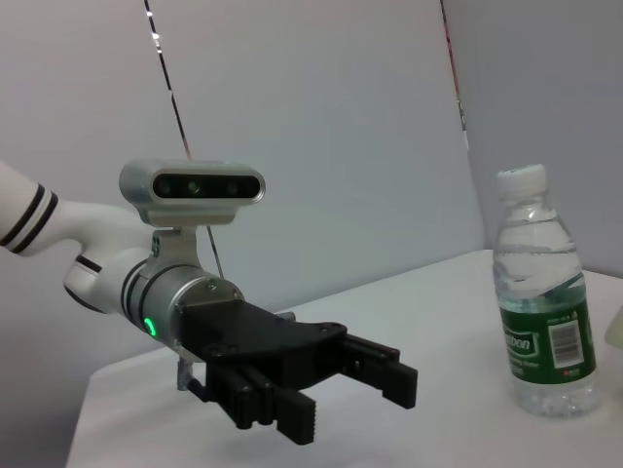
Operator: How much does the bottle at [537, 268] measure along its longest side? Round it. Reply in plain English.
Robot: That's around 0.18 meters.
